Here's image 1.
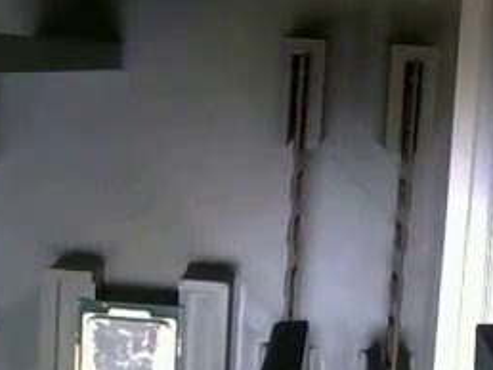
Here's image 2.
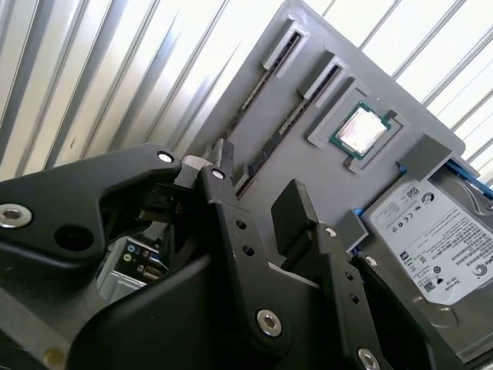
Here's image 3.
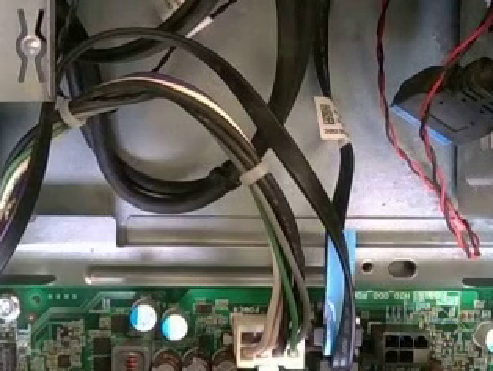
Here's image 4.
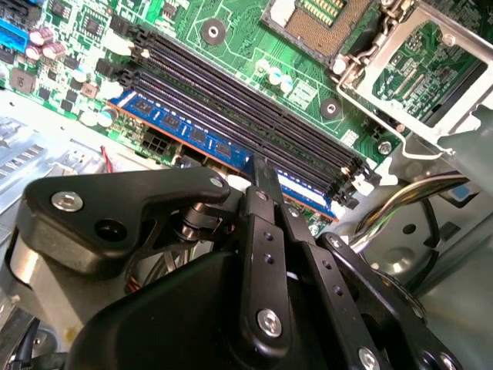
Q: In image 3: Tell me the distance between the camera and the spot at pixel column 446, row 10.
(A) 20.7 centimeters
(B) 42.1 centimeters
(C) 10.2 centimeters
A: A
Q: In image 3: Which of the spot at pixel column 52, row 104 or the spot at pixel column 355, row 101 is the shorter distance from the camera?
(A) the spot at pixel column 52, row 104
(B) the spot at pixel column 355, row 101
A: A
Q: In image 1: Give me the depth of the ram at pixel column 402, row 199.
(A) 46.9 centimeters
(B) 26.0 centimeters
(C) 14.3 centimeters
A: B
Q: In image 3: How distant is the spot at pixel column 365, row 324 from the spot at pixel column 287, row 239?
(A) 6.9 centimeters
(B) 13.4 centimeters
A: A
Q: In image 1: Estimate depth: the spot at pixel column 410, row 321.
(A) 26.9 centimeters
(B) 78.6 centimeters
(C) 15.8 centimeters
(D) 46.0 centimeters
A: A
